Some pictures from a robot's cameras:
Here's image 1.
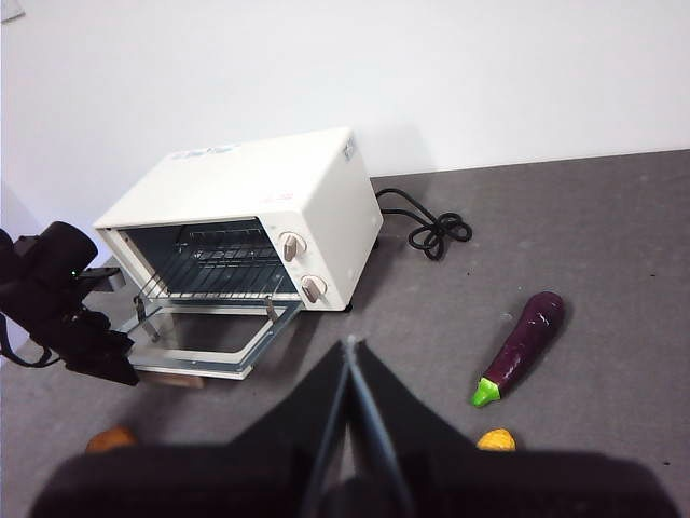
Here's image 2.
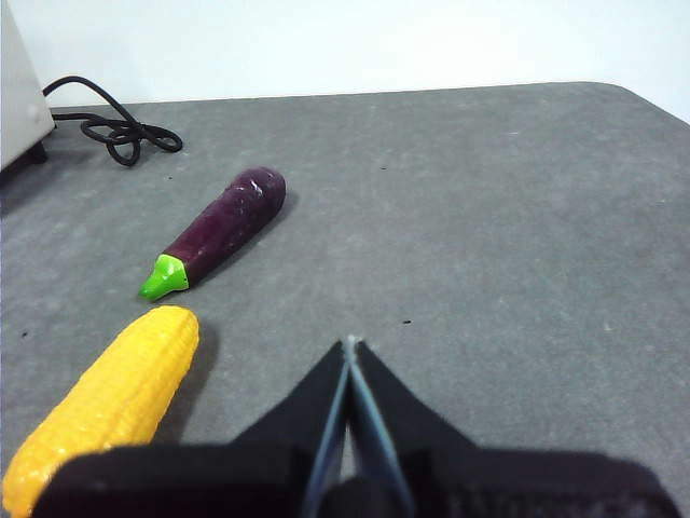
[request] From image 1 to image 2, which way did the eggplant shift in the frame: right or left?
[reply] Left.
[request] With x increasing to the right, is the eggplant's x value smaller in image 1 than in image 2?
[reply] No.
